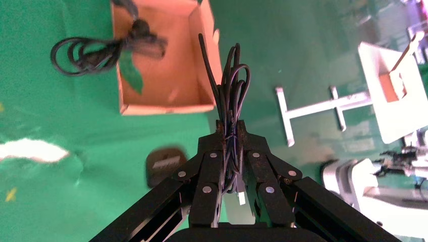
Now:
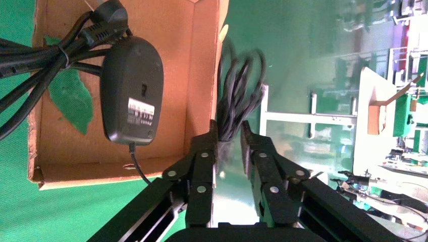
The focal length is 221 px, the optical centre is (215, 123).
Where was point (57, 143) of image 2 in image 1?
[128, 99]
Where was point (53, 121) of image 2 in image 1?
[125, 87]
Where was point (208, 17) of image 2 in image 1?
[199, 23]
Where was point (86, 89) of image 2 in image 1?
[138, 71]
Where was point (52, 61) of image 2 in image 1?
[124, 47]
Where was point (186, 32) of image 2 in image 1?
[189, 35]
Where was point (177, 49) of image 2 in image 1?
[185, 46]
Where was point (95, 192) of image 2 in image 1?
[151, 129]
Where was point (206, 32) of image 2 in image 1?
[200, 32]
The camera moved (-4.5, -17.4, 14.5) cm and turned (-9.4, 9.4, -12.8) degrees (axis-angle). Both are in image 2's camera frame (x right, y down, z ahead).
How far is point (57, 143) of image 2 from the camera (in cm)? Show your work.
Match in image 1: (128, 99)
Lens distortion: small
Without the rotation = (128, 99) rotated by (9.4, -9.4, 12.8) degrees = (91, 32)
Parallax in y = 32 - 143 = -111 px
Pixels from centre = 32 - 123 = -91 px
Depth = (focal length * move down - pixels from centre * move ahead) / parallax = (221 * (-17.4) - (-91) * 14.5) / (-111) = (-3845.4 - (-1319.5)) / (-111) = -2525.9 / (-111) = 22.8 cm
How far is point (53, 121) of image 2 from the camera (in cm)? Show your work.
Match in image 1: (125, 87)
Lens distortion: small
Without the rotation = (125, 87) rotated by (9.4, -9.4, 12.8) degrees = (90, 17)
Parallax in y = 17 - 121 = -104 px
Pixels from centre = 17 - 123 = -106 px
Depth = (focal length * move down - pixels from centre * move ahead) / parallax = (221 * (-17.4) - (-106) * 14.5) / (-104) = (-3845.4 - (-1537)) / (-104) = -2308.4 / (-104) = 22.2 cm
